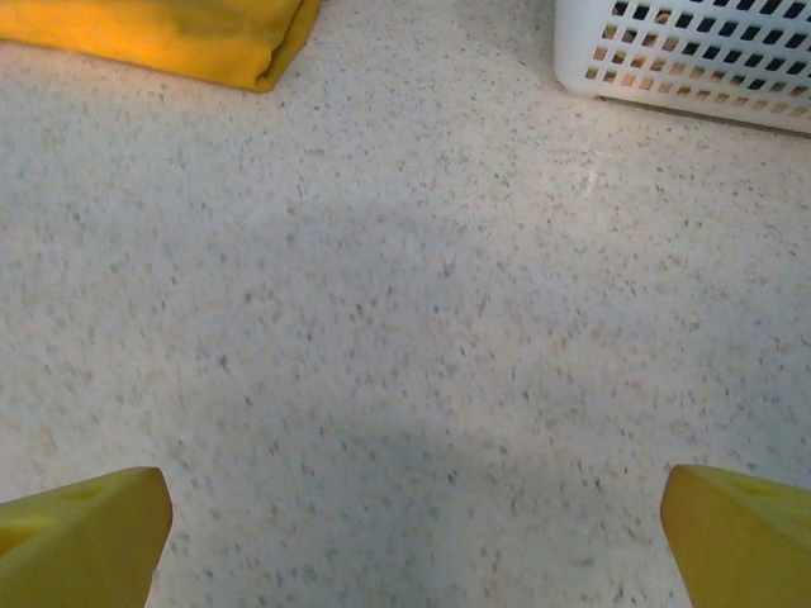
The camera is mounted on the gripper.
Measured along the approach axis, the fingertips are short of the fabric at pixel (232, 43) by 0.241 m.
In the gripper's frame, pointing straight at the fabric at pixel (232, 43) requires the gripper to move up.
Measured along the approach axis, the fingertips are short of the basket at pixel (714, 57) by 0.219 m.
